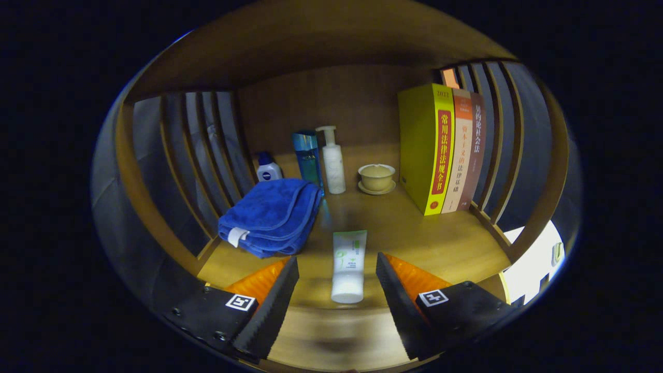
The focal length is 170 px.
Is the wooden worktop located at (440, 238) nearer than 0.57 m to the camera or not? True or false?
true
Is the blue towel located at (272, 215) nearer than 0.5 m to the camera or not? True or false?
true
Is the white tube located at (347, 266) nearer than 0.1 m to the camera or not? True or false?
false
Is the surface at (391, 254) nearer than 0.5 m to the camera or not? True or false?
true
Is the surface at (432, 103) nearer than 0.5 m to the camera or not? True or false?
true
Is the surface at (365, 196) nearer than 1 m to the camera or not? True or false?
true
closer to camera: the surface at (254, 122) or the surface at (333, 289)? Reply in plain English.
The surface at (333, 289) is closer.
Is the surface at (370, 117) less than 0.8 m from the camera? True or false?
true
